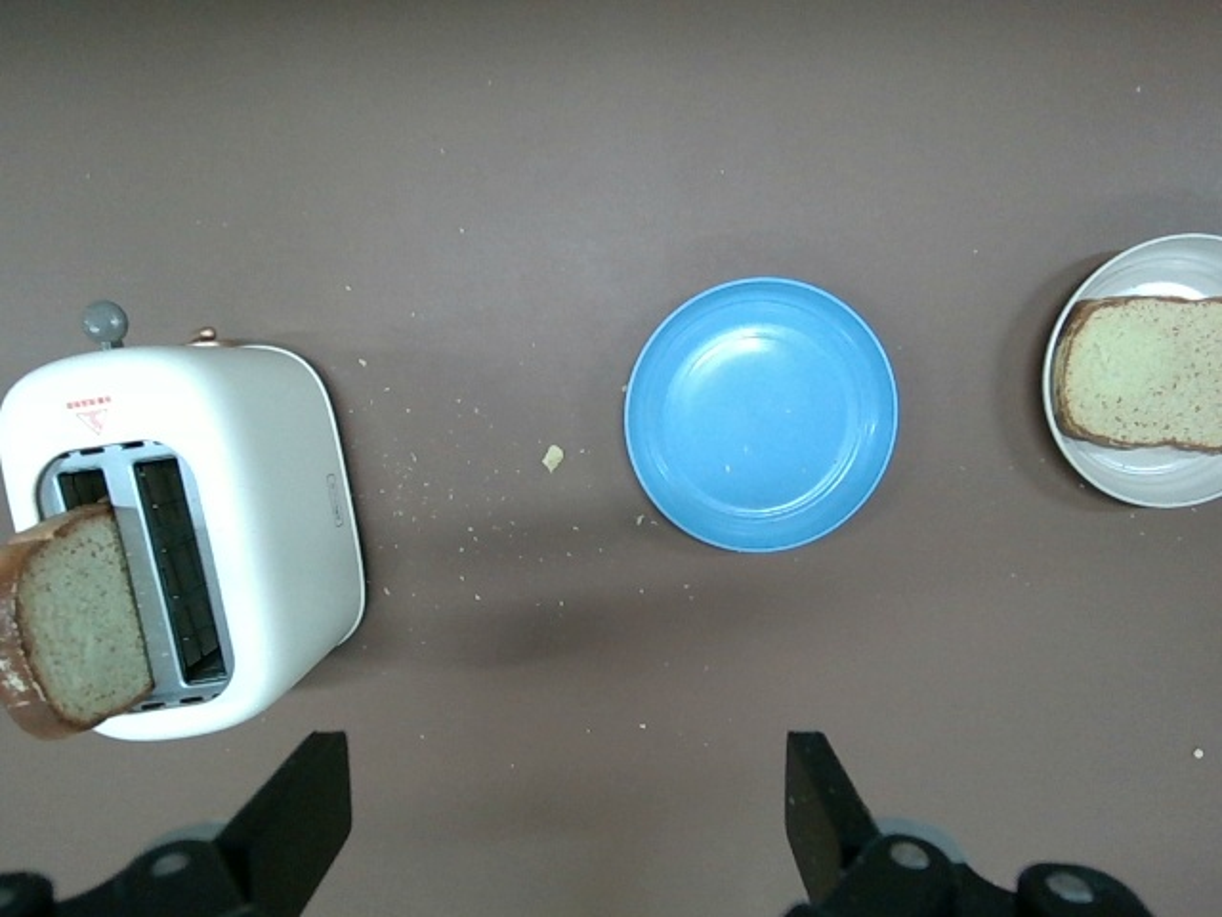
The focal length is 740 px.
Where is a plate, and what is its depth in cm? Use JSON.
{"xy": [760, 409], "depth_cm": 54.7}
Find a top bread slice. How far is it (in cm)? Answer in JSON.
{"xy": [73, 658], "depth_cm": 36.0}
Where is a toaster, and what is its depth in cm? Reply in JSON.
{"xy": [205, 438], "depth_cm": 39.5}
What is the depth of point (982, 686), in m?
0.588
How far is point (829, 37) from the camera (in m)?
0.523
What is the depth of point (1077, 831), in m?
0.606
